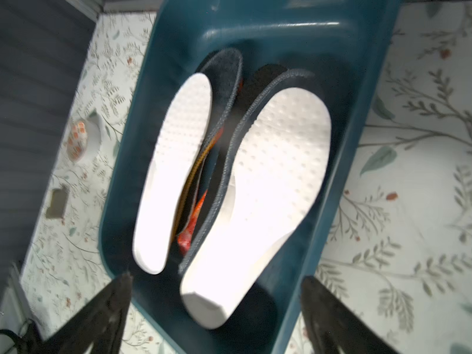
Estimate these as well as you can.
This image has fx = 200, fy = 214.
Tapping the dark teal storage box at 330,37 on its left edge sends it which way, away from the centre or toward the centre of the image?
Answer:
away from the centre
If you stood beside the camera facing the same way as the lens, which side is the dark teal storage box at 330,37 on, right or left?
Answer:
right
